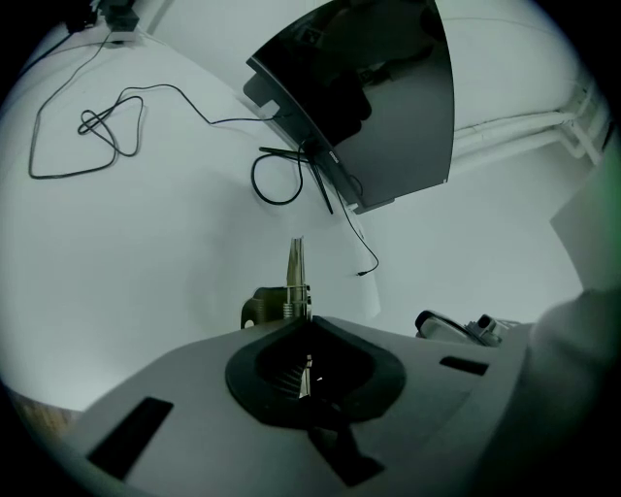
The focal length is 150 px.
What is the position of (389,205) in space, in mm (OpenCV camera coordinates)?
(548, -277, 917)

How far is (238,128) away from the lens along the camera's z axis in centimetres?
23.9

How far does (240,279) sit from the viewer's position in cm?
17.9

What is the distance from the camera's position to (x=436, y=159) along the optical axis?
1.117 feet

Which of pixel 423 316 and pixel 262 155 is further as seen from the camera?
pixel 262 155

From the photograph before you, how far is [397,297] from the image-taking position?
806 mm

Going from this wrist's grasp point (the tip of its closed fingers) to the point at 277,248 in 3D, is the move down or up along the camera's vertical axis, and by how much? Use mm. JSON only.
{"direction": "up", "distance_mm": 47}

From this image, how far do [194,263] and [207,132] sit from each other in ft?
0.709

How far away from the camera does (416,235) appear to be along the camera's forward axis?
79.8 centimetres

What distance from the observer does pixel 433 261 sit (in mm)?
725

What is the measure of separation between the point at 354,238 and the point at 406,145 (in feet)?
1.520

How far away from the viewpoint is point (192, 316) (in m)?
0.118

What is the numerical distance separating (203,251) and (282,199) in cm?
20.0

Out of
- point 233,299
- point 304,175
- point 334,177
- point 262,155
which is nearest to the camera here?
point 233,299

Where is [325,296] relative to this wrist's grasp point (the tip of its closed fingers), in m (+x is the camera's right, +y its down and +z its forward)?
(0.030, 0.069, 0.230)

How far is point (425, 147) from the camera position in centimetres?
30.9

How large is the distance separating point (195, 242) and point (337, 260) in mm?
382

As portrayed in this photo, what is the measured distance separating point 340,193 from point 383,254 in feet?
1.704

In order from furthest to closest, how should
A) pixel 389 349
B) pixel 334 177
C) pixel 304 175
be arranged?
pixel 334 177 > pixel 304 175 > pixel 389 349

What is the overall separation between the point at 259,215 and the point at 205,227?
9.6cm

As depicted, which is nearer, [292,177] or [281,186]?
[281,186]

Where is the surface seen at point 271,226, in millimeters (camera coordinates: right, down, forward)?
(-68, -34, 254)

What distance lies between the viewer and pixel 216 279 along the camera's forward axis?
0.153 metres

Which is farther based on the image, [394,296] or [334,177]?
[394,296]

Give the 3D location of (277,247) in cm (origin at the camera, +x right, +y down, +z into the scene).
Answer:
(-5.7, 0.3, 25.2)

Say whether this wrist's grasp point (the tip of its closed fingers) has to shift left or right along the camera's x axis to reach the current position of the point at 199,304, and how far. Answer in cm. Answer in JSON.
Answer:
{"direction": "left", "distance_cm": 12.6}

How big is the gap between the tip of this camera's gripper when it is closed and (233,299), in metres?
0.116
